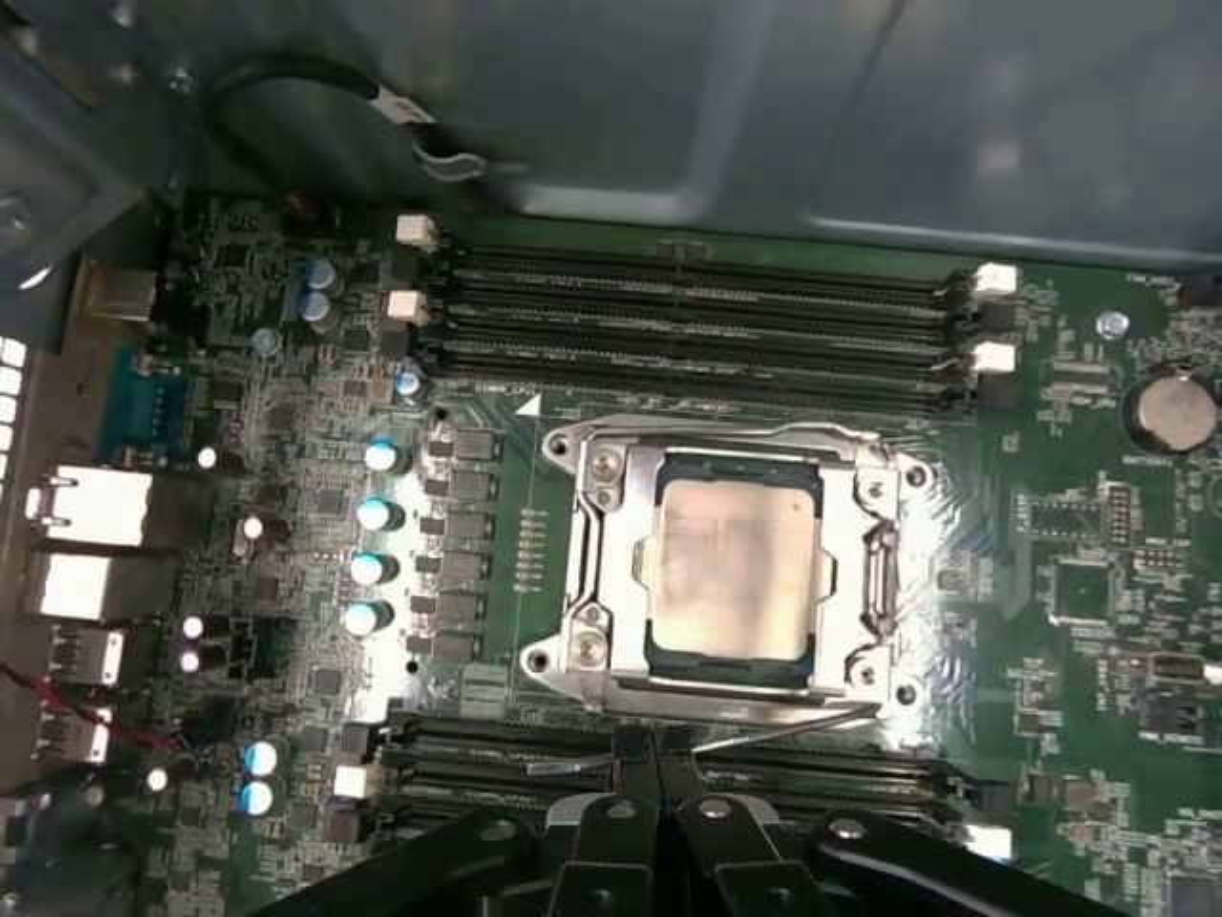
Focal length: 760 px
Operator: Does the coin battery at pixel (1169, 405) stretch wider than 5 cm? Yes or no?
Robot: no
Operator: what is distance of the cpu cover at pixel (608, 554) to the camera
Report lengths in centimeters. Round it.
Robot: approx. 19 cm
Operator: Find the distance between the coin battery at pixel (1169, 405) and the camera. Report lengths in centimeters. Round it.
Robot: approx. 20 cm
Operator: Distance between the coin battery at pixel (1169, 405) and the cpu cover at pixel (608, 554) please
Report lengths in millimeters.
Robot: approx. 151 mm
